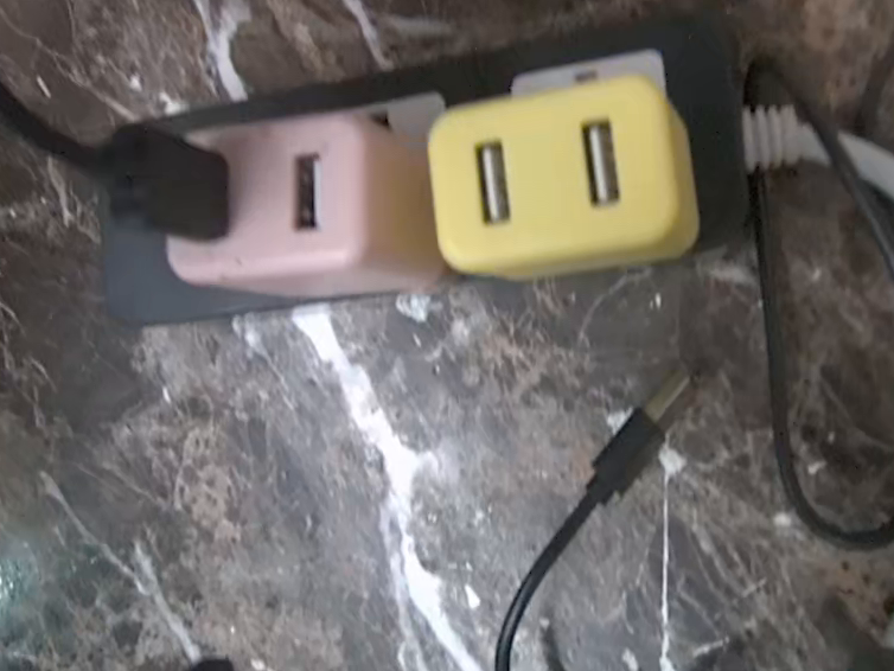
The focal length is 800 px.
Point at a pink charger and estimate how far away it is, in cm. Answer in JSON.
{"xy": [326, 184], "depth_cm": 13.4}
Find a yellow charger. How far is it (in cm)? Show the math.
Position in the image: (563, 170)
Edges: (433, 198), (690, 161)
Span in pixels = sqrt((690 - 433)^2 + (198 - 161)^2) = 260 px
True span: about 4.2 cm
Distance = focal length * true span / span in pixels = 800 * 4.2 / 260 = 12.9 cm
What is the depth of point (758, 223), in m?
0.189
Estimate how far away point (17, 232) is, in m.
0.245
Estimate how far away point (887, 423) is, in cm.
18.1
